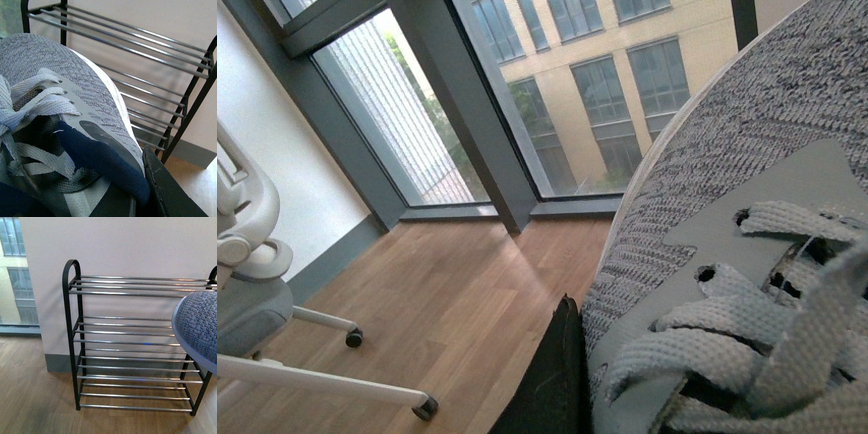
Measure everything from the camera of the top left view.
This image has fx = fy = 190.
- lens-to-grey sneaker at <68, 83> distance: 5.4 inches
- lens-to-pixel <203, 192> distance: 28.4 inches
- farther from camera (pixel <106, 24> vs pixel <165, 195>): pixel <106, 24>
